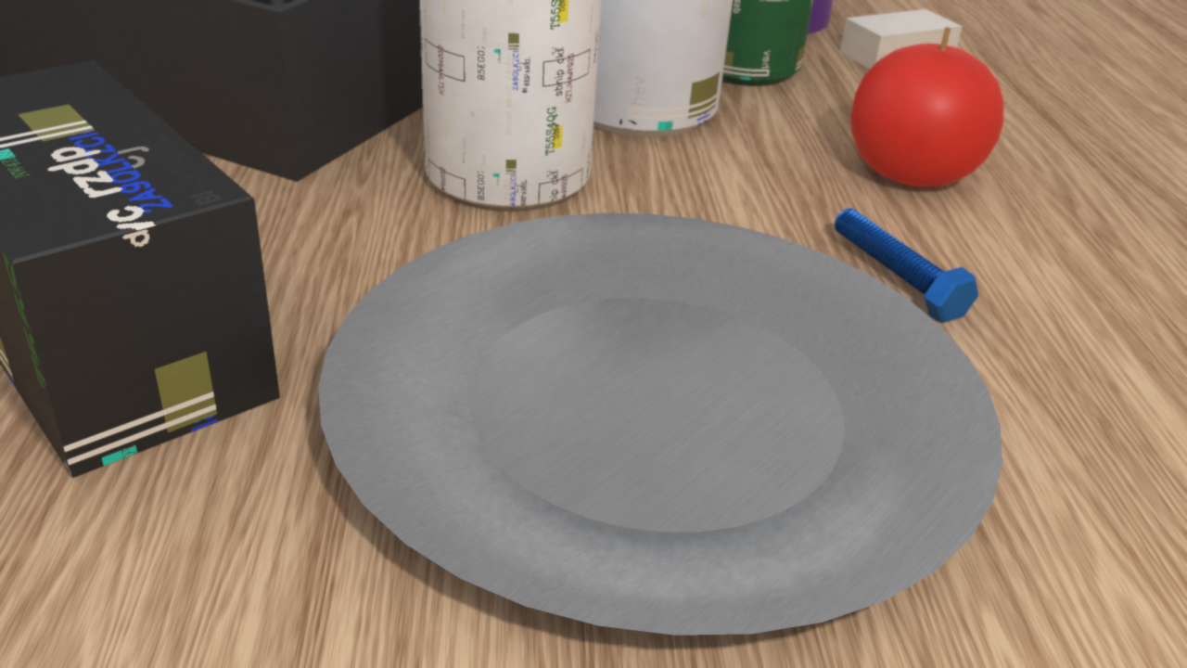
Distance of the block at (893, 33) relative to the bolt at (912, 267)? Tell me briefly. Around 259 mm.
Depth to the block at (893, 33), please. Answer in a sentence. The depth is 625 mm.
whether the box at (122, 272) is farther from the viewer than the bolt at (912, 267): No.
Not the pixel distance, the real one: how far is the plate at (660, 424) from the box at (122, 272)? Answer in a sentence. The distance is about 164 mm.
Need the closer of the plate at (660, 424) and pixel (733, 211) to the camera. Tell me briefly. Should be the plate at (660, 424).
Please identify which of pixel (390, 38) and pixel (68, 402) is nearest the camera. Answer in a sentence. Pixel (68, 402) is closer to the camera.
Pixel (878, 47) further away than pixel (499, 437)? Yes.
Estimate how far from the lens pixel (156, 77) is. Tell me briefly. Maybe 479 mm.
